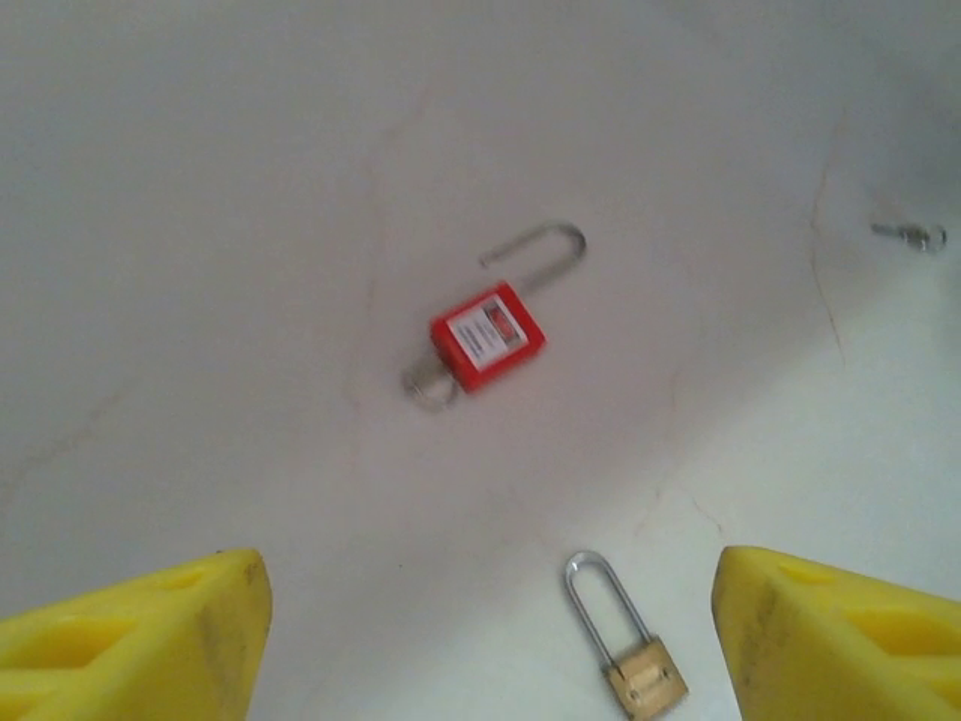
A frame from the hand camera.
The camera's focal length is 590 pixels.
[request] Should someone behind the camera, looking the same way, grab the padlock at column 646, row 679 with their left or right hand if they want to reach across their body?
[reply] left
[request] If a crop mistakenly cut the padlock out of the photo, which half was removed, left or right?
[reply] right
